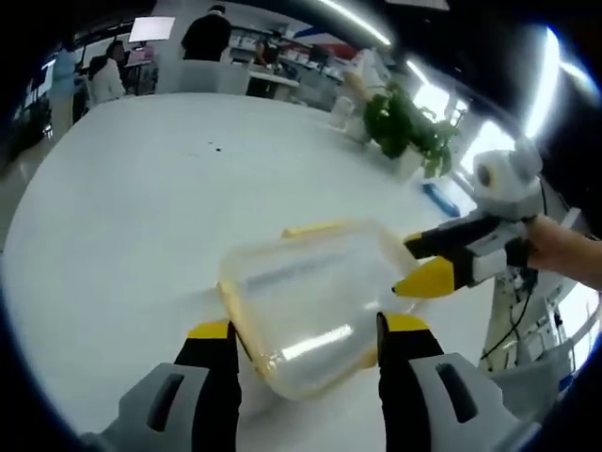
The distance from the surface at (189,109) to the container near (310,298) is 24 inches.
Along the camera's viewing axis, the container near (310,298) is 7 inches out.
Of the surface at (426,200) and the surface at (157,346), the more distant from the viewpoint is the surface at (426,200).
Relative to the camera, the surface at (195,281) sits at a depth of 6 inches.
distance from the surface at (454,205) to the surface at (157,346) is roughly 35 inches
